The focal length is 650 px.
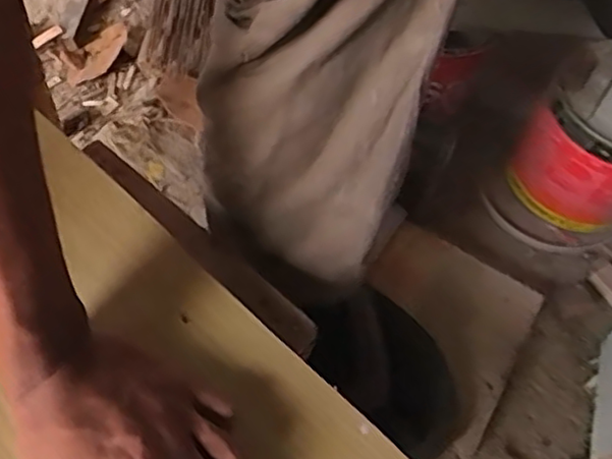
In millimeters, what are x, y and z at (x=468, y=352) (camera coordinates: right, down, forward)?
(155, 116, 668)

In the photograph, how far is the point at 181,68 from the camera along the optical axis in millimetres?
772

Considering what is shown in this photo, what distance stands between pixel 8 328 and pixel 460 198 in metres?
0.568

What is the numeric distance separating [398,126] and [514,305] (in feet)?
1.147

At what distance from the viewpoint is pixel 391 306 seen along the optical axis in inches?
26.00

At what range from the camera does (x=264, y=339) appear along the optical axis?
1.367 feet

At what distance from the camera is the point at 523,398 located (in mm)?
681

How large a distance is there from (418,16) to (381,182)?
0.390ft

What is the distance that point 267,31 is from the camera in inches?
12.51

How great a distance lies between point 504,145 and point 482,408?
0.372m

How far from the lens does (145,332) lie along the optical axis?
1.336 feet

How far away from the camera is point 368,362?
62.5 cm

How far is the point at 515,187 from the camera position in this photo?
2.645 feet

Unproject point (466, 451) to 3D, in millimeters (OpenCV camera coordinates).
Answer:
(145, 201, 645)

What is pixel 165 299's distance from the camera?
1.380 ft

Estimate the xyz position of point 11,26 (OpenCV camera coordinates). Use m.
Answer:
(-0.119, -0.081, 0.246)

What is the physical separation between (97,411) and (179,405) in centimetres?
4.5
